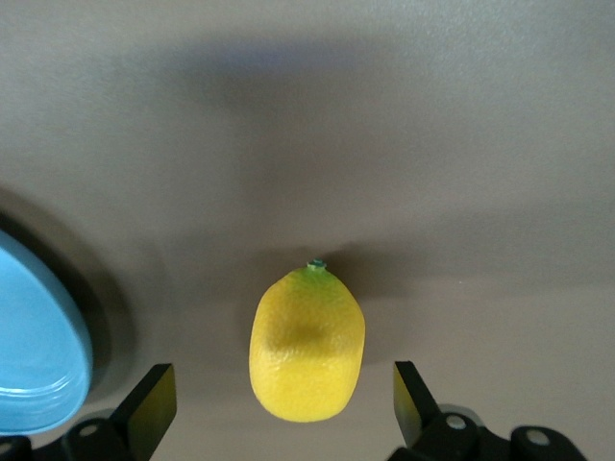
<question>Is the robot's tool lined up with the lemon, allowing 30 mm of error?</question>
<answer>yes</answer>
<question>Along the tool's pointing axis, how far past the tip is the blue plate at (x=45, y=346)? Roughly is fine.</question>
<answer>96 mm</answer>
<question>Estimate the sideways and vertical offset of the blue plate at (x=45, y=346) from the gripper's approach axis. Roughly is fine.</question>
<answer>left by 176 mm; down by 33 mm</answer>
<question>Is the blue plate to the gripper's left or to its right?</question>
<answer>left</answer>
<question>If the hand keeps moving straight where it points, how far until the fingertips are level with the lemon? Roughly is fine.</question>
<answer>15 mm</answer>
